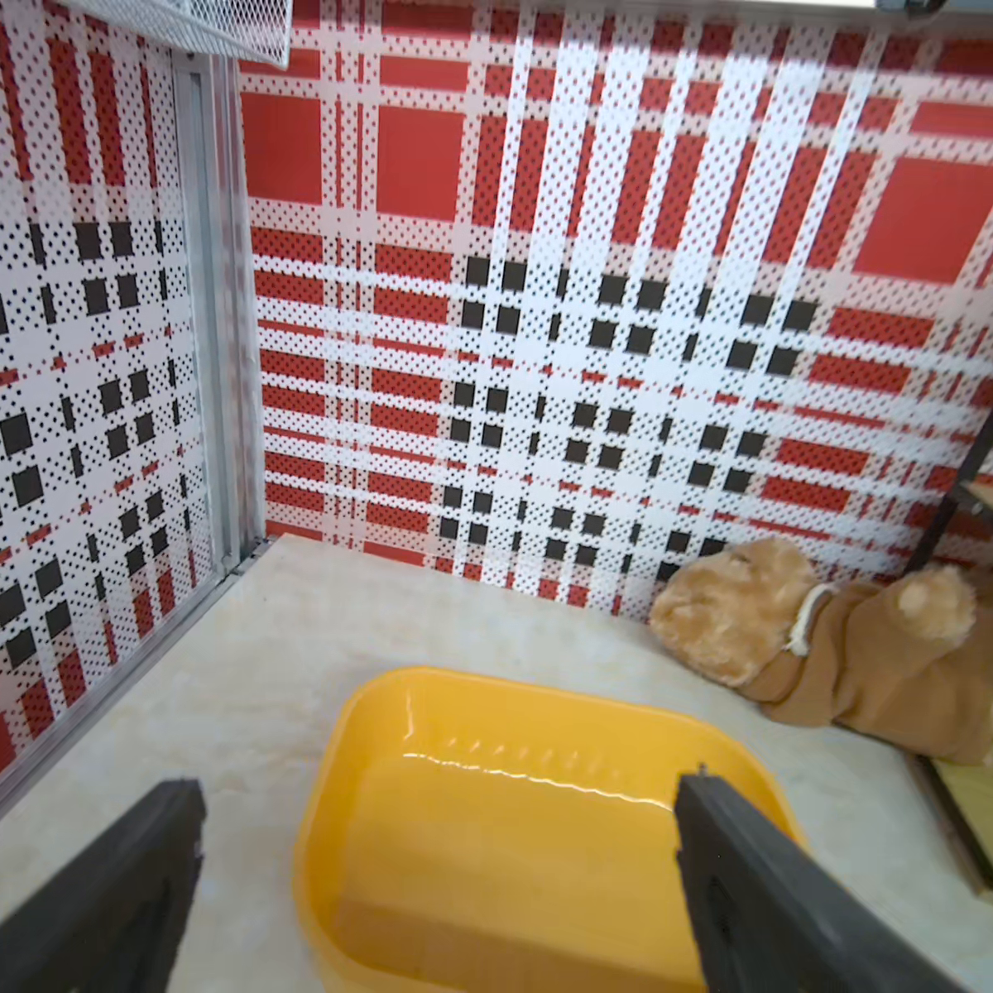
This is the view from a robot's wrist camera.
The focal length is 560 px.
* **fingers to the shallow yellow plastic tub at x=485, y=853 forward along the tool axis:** 137 millimeters
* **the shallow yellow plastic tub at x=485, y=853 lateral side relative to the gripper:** Right
